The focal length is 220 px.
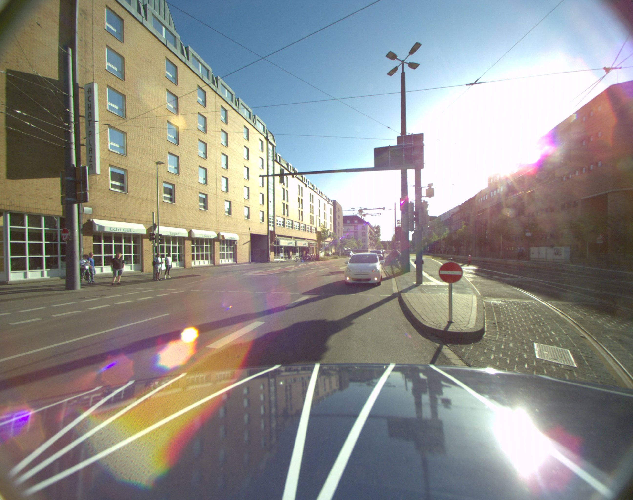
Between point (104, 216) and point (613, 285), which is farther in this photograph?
point (104, 216)

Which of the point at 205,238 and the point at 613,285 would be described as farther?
the point at 205,238

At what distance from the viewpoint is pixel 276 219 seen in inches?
1513

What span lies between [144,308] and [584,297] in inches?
569

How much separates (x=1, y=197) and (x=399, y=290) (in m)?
19.8

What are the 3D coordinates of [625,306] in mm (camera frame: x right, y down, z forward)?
(8489, 1490, 6137)

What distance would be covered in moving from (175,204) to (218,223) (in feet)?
17.8

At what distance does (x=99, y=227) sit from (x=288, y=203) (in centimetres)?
3079

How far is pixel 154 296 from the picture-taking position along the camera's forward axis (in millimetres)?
9408

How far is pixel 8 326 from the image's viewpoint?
5.68 m

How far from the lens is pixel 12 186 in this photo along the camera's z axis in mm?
11544

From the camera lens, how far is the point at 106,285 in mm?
12619

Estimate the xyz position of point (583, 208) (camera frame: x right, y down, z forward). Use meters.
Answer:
(37.40, -6.22, 31.34)

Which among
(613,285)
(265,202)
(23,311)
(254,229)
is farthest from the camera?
(265,202)

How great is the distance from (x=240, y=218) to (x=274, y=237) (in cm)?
1031

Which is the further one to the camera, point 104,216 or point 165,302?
point 104,216

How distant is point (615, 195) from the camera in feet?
88.8

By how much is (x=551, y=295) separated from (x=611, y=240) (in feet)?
113

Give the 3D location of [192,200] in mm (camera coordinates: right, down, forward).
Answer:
(-12410, -5156, 21978)

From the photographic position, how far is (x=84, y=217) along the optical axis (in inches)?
559

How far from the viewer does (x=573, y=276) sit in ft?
40.2

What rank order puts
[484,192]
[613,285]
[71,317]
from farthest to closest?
1. [484,192]
2. [613,285]
3. [71,317]

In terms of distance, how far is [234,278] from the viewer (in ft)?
50.9
